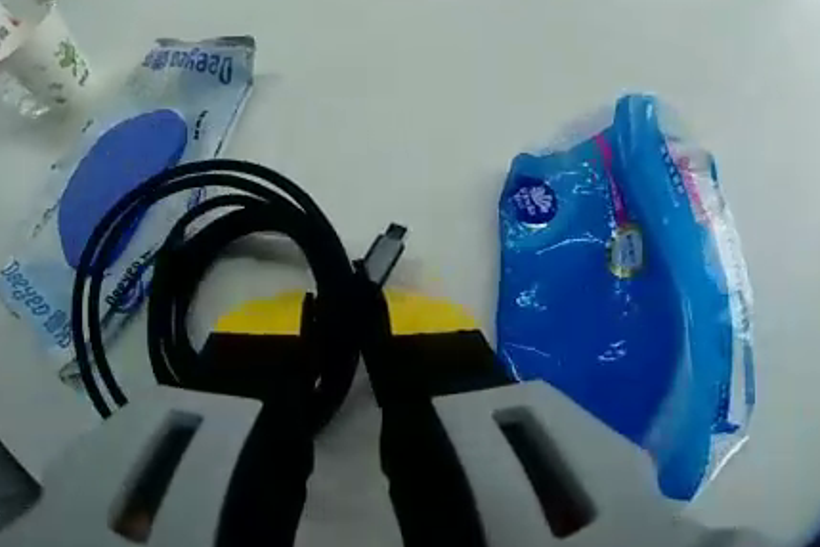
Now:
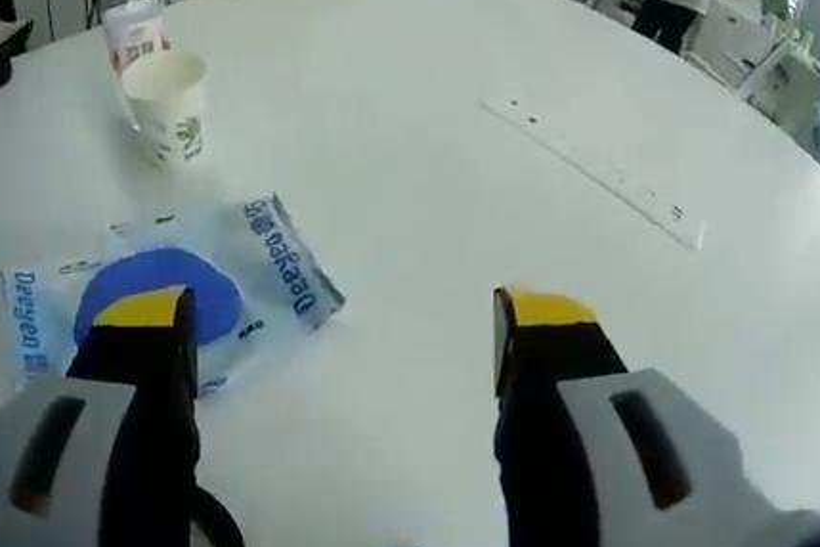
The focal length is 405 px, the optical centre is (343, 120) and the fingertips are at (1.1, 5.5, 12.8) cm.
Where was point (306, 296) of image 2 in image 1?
[223, 63]
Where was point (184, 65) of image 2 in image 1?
[36, 19]
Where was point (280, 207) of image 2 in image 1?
[166, 41]
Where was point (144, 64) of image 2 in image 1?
[6, 42]
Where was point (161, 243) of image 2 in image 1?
[93, 140]
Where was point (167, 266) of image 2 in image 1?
[111, 151]
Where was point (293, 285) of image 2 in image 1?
[209, 67]
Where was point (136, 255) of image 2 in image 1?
[80, 164]
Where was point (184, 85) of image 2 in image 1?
[40, 20]
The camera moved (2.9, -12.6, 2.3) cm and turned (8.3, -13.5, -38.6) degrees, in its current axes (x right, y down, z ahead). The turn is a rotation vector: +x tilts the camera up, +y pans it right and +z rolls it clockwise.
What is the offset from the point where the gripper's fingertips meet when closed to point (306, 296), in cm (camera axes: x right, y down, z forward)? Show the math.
In image 1: (223, 63)
Lens distortion: too large to triangulate
Estimated depth: about 22.6 cm
Right of the camera: about -2.2 cm
Down from the camera: about 10.6 cm
Offset = (right, down, depth) - fingertips = (-2.2, 10.6, 22.6) - (1.1, 5.5, 12.8) = (-3.3, 5.1, 9.8) cm
Between the fingers? no
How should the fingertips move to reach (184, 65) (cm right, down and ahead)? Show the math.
In image 1: (36, 19)
Lens distortion: too large to triangulate
Estimated depth: about 30.8 cm
Right of the camera: about -12.9 cm
Down from the camera: about -4.4 cm
Offset = (right, down, depth) - fingertips = (-12.9, -4.4, 30.8) - (1.1, 5.5, 12.8) = (-14.0, -9.9, 18.0) cm
Between the fingers? no
